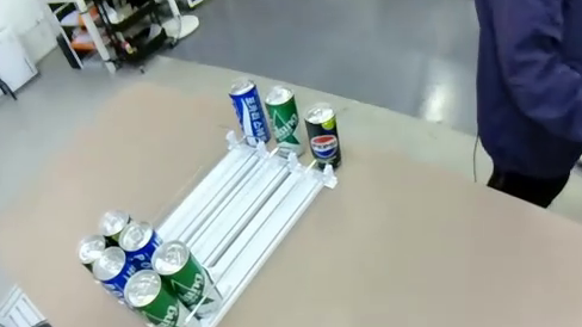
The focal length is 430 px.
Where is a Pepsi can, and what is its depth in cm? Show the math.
Location: (321, 116)
Opposite edges: (318, 104), (326, 163)
Span in the image = sqrt((326 - 318)**2 + (163 - 104)**2) = 60 px
Real span ~ 10.3 cm
Depth = focal length * real span / span in the image = 430 * 10.3 / 60 = 73.8 cm
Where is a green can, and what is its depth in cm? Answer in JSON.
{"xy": [279, 104], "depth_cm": 69.8}
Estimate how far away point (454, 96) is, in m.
2.16
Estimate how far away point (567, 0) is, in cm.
57.3
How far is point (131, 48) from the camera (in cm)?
272.2
